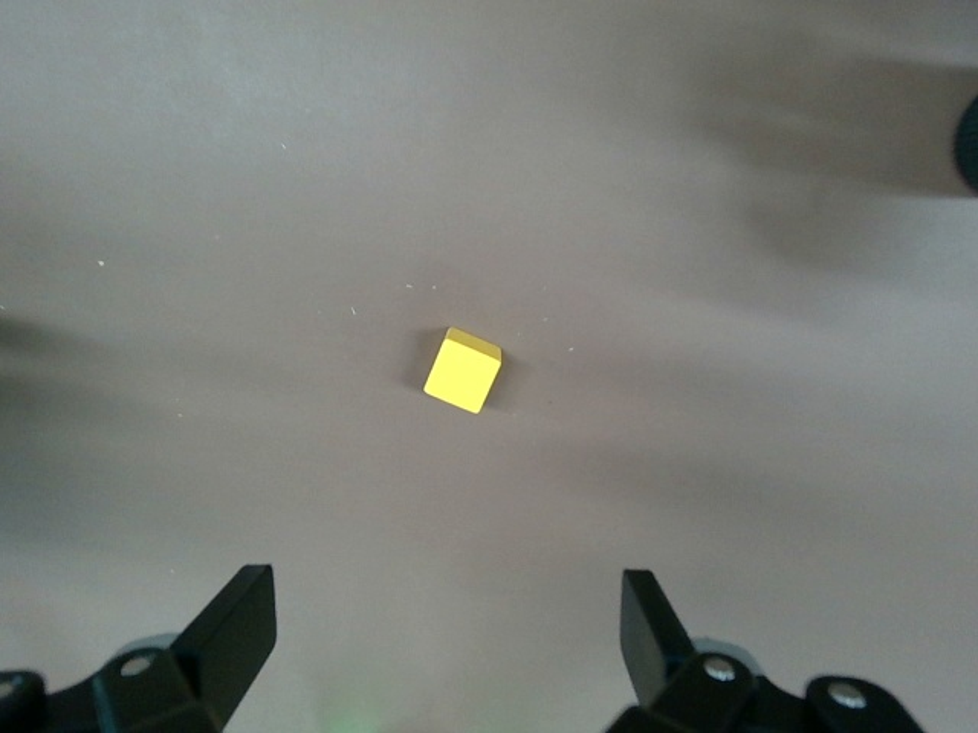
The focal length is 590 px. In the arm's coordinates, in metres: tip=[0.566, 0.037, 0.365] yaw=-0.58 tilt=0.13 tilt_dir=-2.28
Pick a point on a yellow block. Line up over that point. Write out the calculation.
Yellow block: pixel (466, 362)
Where the gripper would land: (483, 334)
Error right in the picture ≈ -0.011 m
Error up in the picture ≈ -0.013 m
Picture right, in the arm's axes = (cos(yaw), sin(yaw)) = (cos(-0.58), sin(-0.58)) = (0.836, -0.548)
Picture up, in the arm's axes = (-sin(yaw), cos(yaw)) = (0.548, 0.836)
Move = error right × picture right + error up × picture up = -0.011 × (0.836, -0.548) + (-0.013) × (0.548, 0.836) = (-0.016, -0.005) m
New position = tip + move = (0.566, 0.037) + (-0.016, -0.005) = (0.550, 0.032) m
Distance to move = √((-0.016)² + (-0.005)²) = 0.017 m
Lined up before moving (within 0.02 m)? 0.017 < 0.02, so yes
